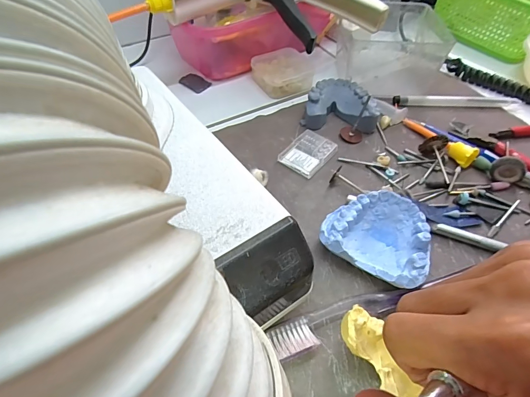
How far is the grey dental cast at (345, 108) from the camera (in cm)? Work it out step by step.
Endpoints: (302, 115), (380, 115)
Actual span ≈ 7.3 cm
Span in the image = 380 − 302 = 78 px
Focal length ≈ 350 px
Distance from the camera = focal length × actual span / span in the image = 350 × 7.3 / 78 = 32.8 cm
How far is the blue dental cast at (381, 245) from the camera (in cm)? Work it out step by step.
Endpoints: (319, 239), (431, 239)
Actual span ≈ 7.5 cm
Span in the image = 431 − 319 = 112 px
Distance from the camera = focal length × actual span / span in the image = 350 × 7.5 / 112 = 23.4 cm
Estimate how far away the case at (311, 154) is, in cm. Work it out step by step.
Endpoints: (291, 169), (324, 137)
Actual span ≈ 4.0 cm
Span in the image = √((324 − 291)² + (169 − 137)²) = 46 px
Distance from the camera = focal length × actual span / span in the image = 350 × 4.0 / 46 = 30.4 cm
